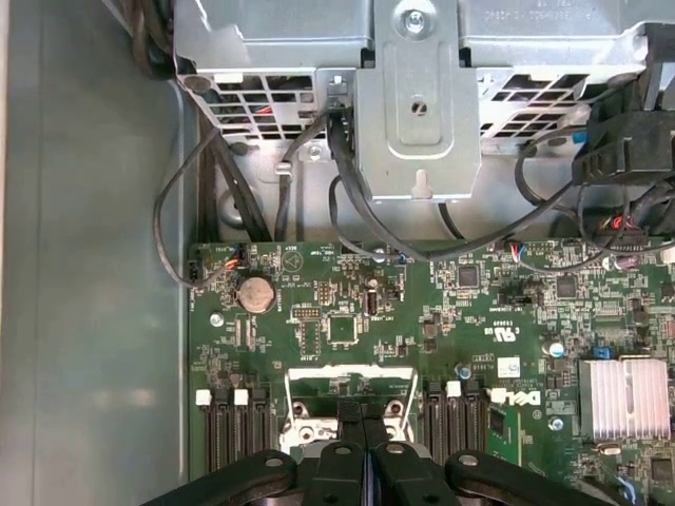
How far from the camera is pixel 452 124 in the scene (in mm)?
165

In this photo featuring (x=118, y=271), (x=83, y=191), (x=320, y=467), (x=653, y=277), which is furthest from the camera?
(x=653, y=277)

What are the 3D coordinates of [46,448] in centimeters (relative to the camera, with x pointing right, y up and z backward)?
(-8.6, -5.7, -12.4)

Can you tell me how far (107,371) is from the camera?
0.521ft

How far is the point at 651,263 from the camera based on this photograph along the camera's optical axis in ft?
0.804

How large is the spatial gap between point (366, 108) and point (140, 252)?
118 mm

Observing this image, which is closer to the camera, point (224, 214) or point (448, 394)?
point (448, 394)

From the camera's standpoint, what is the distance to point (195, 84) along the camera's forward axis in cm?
17.7

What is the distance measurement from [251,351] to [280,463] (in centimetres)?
13.8

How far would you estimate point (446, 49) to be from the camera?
16.6cm

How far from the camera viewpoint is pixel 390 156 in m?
0.164

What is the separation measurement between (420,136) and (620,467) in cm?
22.6

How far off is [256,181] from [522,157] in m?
0.158

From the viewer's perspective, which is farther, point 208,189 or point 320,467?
point 208,189

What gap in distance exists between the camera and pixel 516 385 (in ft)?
0.791

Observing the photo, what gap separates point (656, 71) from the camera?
6.61 inches

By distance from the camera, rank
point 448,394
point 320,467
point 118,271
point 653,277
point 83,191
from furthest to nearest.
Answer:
point 653,277 → point 448,394 → point 118,271 → point 83,191 → point 320,467

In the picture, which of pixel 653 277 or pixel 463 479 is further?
pixel 653 277

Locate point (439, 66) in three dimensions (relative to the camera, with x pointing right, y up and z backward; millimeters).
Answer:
(42, 76, -166)

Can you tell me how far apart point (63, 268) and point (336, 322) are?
0.144 metres

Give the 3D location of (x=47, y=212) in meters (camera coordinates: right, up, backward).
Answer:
(-0.087, 0.014, -0.126)

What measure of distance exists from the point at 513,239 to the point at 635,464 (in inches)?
5.86

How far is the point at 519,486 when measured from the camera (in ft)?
0.307
